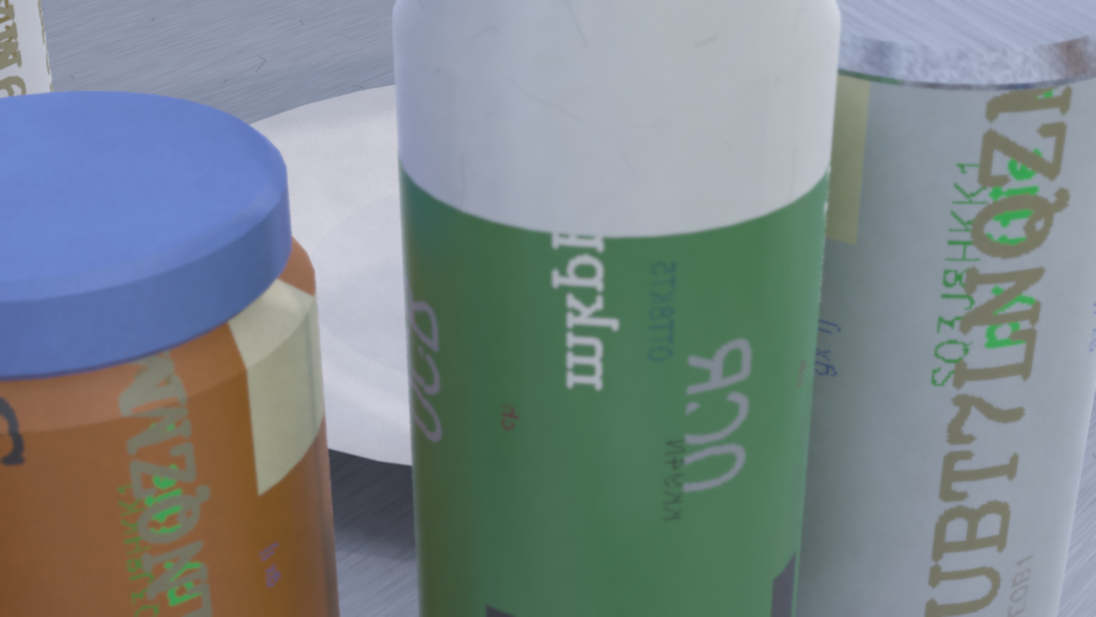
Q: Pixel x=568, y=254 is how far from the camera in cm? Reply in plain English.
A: The camera is separated from pixel x=568, y=254 by 22.3 cm.
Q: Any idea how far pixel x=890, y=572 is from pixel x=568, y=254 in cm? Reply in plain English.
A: Between pixel x=890, y=572 and pixel x=568, y=254, the distance is 10.7 cm.
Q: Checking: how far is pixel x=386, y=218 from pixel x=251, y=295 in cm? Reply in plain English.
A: The actual distance between pixel x=386, y=218 and pixel x=251, y=295 is close to 23.2 cm.
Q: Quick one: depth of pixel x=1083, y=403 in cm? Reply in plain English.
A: Along the camera's viewing axis, pixel x=1083, y=403 is 29.9 cm out.
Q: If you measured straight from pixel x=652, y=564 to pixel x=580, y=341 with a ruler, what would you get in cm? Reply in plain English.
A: As the crow flies, pixel x=652, y=564 to pixel x=580, y=341 is 3.7 cm.
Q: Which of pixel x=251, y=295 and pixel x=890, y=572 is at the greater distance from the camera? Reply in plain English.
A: Measured from the camera, the farther of pixel x=251, y=295 and pixel x=890, y=572 is pixel x=890, y=572.
